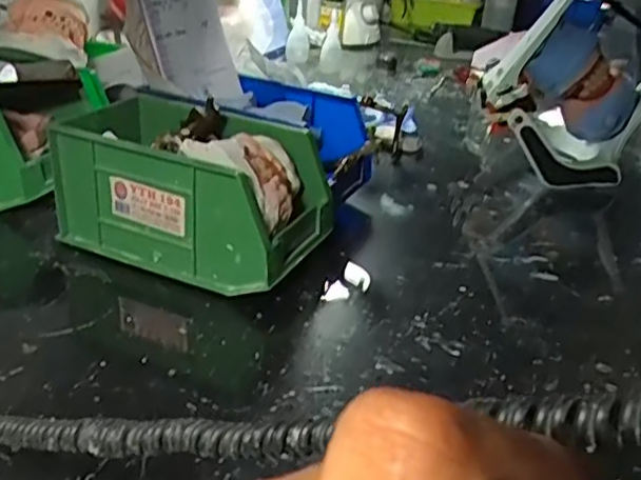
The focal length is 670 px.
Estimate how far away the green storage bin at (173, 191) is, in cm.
47.3
